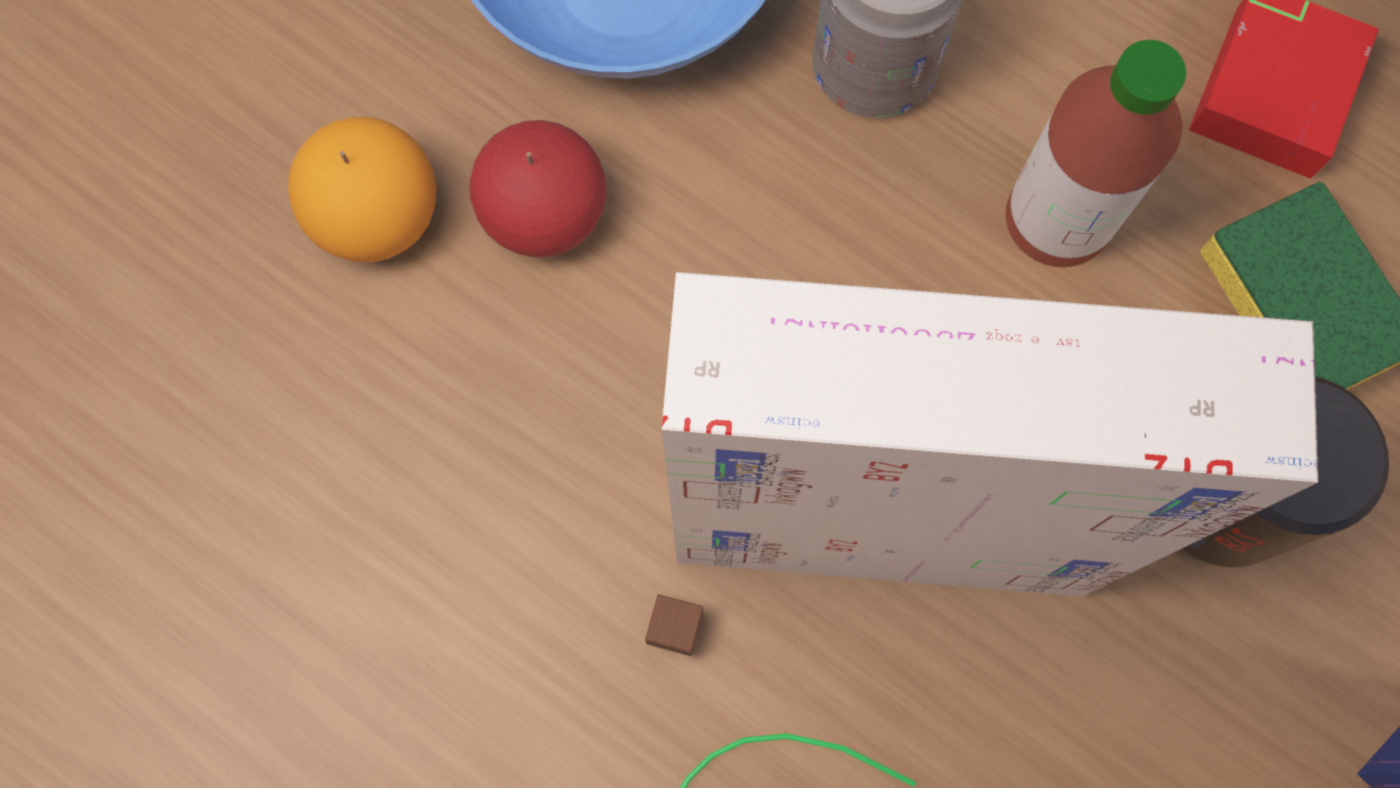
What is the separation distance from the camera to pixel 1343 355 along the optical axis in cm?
73.5

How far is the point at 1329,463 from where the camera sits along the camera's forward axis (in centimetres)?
63.6

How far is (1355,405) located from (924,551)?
8.13 inches

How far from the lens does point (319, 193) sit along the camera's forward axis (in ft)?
2.359

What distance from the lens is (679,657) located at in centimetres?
72.3

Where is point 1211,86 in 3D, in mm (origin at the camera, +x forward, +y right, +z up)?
(783, 281, 169)

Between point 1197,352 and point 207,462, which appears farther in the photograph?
point 207,462

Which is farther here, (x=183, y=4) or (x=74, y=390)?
(x=183, y=4)

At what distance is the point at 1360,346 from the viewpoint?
0.736 m

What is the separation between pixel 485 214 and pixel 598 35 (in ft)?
0.475

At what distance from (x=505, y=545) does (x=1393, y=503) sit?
46.4cm

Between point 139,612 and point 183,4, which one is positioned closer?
point 139,612

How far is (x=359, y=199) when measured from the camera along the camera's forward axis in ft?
2.354

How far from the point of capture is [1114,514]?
52.5cm

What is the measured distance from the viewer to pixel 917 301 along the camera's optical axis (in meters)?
0.466

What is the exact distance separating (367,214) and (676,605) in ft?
0.824

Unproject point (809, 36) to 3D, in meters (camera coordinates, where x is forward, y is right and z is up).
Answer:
(0.815, 0.063, 0.205)
